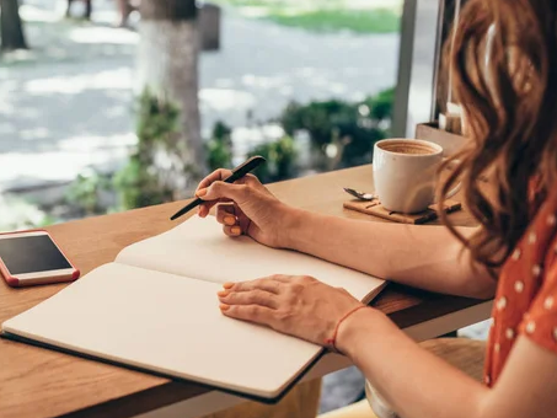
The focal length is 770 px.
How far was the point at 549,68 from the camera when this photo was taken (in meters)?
0.79

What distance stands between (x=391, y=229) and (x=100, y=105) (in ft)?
13.2

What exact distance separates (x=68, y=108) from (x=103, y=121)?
0.80ft

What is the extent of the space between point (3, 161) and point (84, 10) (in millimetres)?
1708

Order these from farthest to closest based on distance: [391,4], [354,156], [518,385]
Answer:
[391,4]
[354,156]
[518,385]

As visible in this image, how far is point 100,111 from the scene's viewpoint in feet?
15.9

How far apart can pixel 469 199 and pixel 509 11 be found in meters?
0.21

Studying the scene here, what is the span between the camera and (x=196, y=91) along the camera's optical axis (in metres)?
3.52

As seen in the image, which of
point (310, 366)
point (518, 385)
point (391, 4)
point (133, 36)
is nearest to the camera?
point (518, 385)

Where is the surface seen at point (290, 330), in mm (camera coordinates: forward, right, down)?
(949, 15, 148)

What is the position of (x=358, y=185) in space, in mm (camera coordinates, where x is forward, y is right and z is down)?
(1576, 162, -49)

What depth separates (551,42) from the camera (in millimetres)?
788

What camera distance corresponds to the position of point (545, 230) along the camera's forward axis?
0.79 meters

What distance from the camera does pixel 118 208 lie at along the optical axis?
3512 millimetres

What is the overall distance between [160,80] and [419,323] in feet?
8.47

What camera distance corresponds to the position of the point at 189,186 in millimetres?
3567

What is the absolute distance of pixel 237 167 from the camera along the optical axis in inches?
50.5

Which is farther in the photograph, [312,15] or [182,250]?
[312,15]

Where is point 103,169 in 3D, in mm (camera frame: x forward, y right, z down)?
(4157, -943, -216)

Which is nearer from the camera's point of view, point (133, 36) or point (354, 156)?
point (354, 156)

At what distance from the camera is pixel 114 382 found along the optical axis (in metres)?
0.85

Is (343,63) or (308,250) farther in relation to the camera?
(343,63)

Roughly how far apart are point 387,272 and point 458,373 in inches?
10.6
